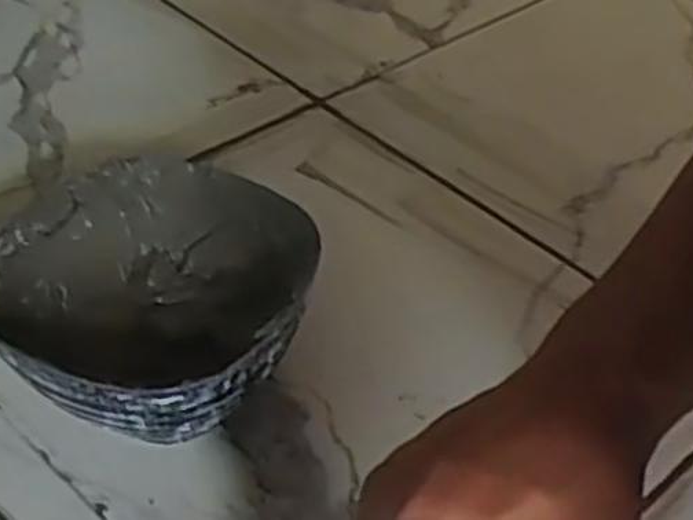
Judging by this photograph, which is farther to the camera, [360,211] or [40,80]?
[40,80]

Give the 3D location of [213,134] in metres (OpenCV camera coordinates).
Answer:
(-0.105, -0.099, 0.783)

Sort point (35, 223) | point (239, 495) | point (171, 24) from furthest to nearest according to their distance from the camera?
point (171, 24)
point (35, 223)
point (239, 495)

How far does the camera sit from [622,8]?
36.79 inches

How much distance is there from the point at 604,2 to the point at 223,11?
1.206 feet

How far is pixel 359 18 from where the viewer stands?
36.50 inches

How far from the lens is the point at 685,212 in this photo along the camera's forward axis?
0.347 meters

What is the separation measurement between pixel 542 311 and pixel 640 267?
0.867 ft

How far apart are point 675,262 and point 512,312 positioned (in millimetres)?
306

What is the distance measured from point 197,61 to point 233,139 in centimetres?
14.7

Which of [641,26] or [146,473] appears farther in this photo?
[641,26]

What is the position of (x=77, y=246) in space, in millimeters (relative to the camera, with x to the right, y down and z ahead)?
(-156, -8, 580)

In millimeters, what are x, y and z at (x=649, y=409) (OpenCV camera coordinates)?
(103, 51, 332)

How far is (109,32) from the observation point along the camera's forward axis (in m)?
0.925

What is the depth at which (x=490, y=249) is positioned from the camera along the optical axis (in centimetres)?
66.8

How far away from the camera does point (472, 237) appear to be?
2.226 ft

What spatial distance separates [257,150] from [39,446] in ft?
0.995

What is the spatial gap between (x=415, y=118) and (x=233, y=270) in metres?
0.260

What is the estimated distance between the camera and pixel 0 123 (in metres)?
0.805

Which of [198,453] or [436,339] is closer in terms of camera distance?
[198,453]

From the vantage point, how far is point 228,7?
0.959 metres

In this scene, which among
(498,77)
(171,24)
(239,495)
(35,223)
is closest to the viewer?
(239,495)

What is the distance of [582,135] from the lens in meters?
0.770
